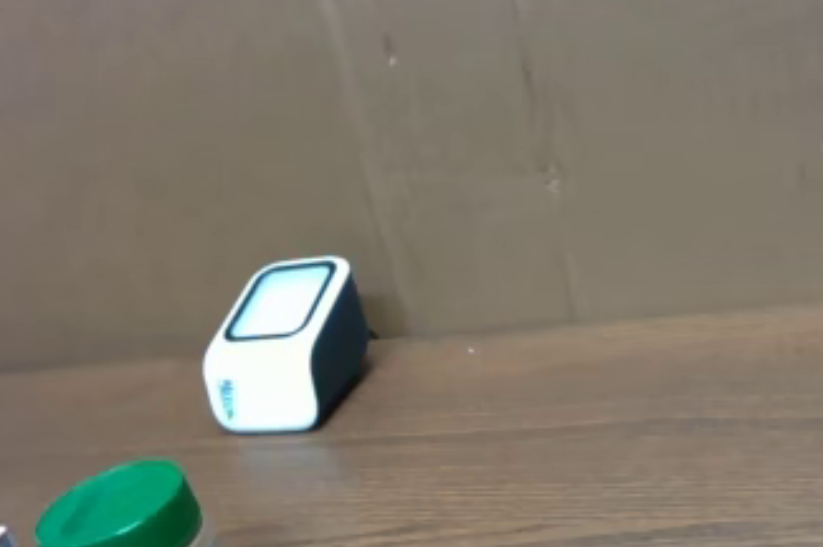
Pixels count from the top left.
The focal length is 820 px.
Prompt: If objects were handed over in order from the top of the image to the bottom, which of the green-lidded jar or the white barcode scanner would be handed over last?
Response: the green-lidded jar

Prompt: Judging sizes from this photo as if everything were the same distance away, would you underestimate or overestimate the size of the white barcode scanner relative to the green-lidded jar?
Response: underestimate

